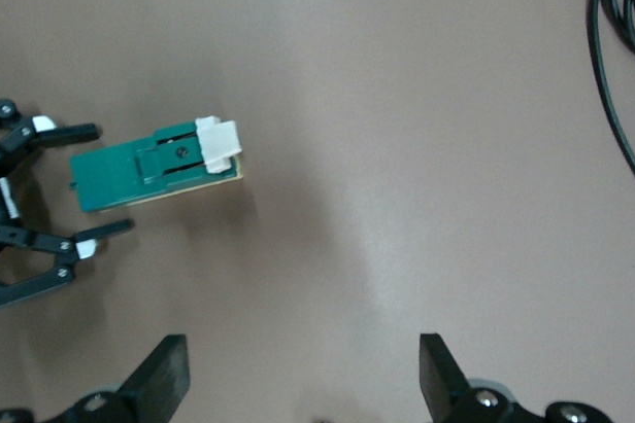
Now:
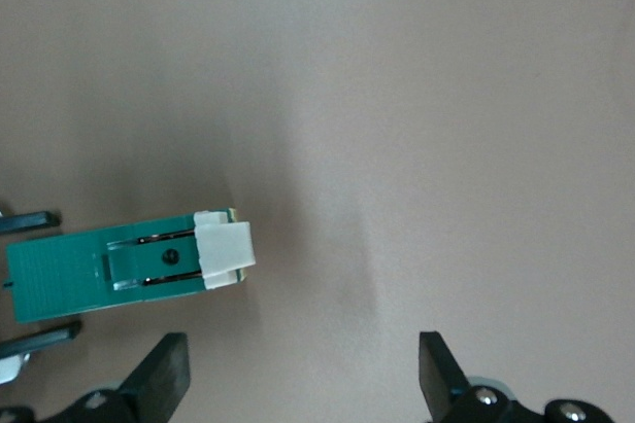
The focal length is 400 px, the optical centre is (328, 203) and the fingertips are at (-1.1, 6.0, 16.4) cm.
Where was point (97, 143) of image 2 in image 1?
[124, 82]
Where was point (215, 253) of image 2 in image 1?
[212, 145]
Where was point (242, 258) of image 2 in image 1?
[231, 146]
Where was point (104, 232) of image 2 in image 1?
[134, 142]
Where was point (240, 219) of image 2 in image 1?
[229, 120]
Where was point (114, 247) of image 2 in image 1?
[142, 153]
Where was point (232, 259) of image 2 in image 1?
[225, 148]
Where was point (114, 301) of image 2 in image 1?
[147, 191]
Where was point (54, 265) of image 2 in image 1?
[102, 168]
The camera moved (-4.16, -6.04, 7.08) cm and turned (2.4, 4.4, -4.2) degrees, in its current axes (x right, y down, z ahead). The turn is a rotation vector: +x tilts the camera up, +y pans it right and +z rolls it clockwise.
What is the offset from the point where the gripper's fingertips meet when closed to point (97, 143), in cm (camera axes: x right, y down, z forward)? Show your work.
Same point in image 1: (124, 82)
Lens distortion: small
Without the rotation = (124, 82) rotated by (-2.4, -4.4, 4.2) degrees = (96, 79)
Parallax in y = 79 - 143 = -64 px
Pixels from centre = 79 - 203 = -124 px
Depth = (focal length * move down - pixels from centre * move ahead) / parallax = (400 * (-6.04) - (-124) * 7.08) / (-64) = (-2416 - (-877.92)) / (-64) = -1538.08 / (-64) = 24.0 cm
Right of the camera: about -14.0 cm
Down from the camera: about -3.6 cm
From the fingertips = (right, down, depth) - fingertips = (-14.0, -3.6, 24.0) - (-1.1, 6.0, 16.4) = (-12.9, -9.6, 7.6) cm
Between the fingers? no
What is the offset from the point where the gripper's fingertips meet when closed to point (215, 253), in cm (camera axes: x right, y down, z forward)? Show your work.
Same point in image 1: (212, 145)
Lens distortion: small
Without the rotation = (212, 145) rotated by (-2.4, -4.4, 4.2) degrees = (183, 151)
Parallax in y = 151 - 253 = -102 px
Pixels from centre = 151 - 203 = -52 px
Depth = (focal length * move down - pixels from centre * move ahead) / parallax = (400 * (-6.04) - (-52) * 7.08) / (-102) = (-2416 - (-368.16)) / (-102) = -2047.84 / (-102) = 20.1 cm
Right of the camera = (x - centre x) * depth / focal length = (215 - 328) * 20.1 / 400 = -5.7 cm
Down from the camera = (y - centre y) * depth / focal length = (253 - 203) * 20.1 / 400 = 2.5 cm
From the fingertips = (right, down, depth) - fingertips = (-5.7, 2.5, 20.1) - (-1.1, 6.0, 16.4) = (-4.6, -3.5, 3.7) cm
Between the fingers? no
